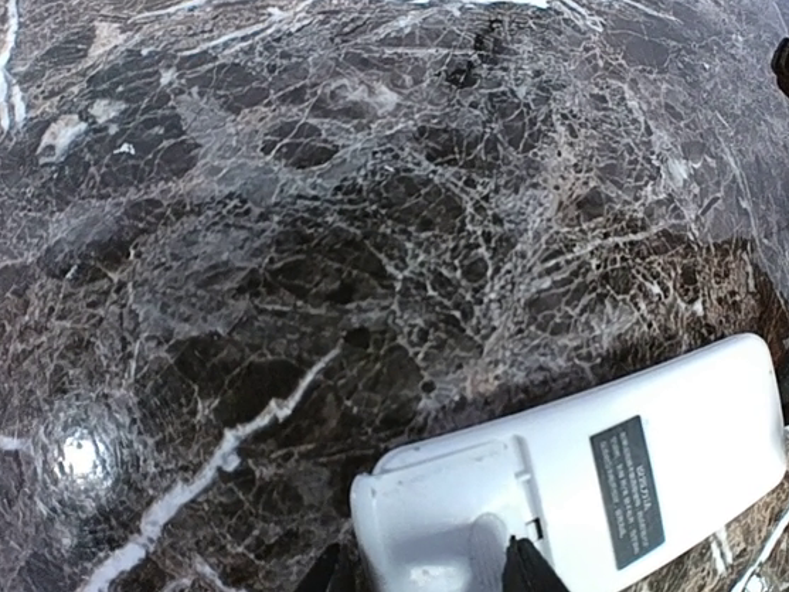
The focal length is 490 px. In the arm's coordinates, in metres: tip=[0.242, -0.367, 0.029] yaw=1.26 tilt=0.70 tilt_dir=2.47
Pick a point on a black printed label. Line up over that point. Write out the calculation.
Black printed label: pixel (621, 448)
Spot straight below the gripper: (430, 562)
Offset right in the image ≈ 0.049 m
Offset up in the image ≈ 0.022 m
Image right, in the arm's axes = (cos(yaw), sin(yaw)) = (cos(1.26), sin(1.26)) = (0.306, 0.952)
Image up, in the arm's axes = (-sin(yaw), cos(yaw)) = (-0.952, 0.306)
Move = offset right × image right + offset up × image up = 0.049 × (0.306, 0.952) + 0.022 × (-0.952, 0.306) = (-0.006, 0.053) m
New position = tip + move = (0.242, -0.367) + (-0.006, 0.053) = (0.236, -0.314) m
Length of the move = √((-0.006)² + 0.053²) = 0.053 m
Lined up to begin with (within 0.02 m)? 0.053 ≥ 0.02, so no
